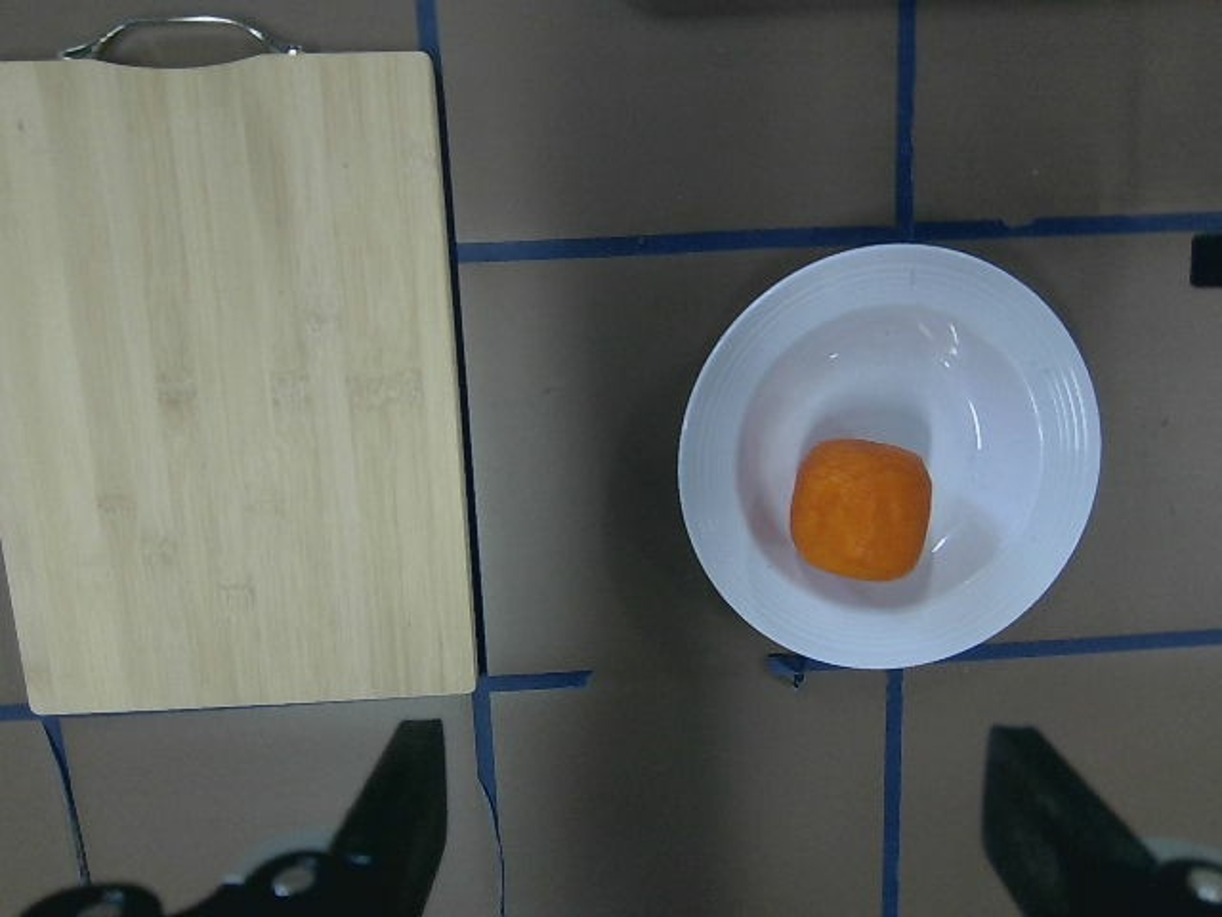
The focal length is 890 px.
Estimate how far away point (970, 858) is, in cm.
54.5
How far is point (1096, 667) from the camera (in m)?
0.53
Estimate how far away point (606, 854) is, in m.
0.53
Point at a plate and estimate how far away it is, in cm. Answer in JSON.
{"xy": [919, 348], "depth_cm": 46.5}
